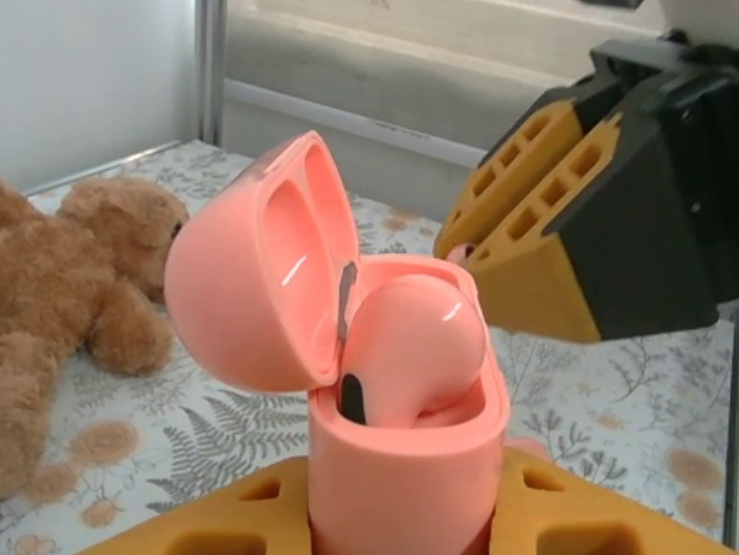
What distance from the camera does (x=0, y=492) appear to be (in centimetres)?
37.7

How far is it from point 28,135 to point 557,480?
829 millimetres

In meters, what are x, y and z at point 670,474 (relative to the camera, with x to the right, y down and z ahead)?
(0.214, 0.140, 0.483)

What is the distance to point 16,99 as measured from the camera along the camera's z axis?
2.440ft

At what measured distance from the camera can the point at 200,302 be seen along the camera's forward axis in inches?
2.64

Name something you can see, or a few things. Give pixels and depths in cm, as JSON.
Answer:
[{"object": "open charging case", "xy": [410, 455], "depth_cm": 6.3}]

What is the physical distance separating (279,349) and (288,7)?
3.068ft

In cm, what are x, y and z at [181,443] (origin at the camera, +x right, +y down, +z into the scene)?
(-12.3, 10.8, 45.2)

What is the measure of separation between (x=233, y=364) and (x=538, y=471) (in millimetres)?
38

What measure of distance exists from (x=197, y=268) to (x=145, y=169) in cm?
81.0

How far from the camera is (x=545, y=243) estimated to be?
16.6cm

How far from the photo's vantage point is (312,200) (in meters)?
0.090

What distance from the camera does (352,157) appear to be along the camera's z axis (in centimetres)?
95.5

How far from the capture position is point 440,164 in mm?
896

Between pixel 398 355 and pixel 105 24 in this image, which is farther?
pixel 105 24

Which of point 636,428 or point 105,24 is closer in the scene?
point 636,428

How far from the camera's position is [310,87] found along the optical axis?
3.105ft

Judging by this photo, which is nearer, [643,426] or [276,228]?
[276,228]
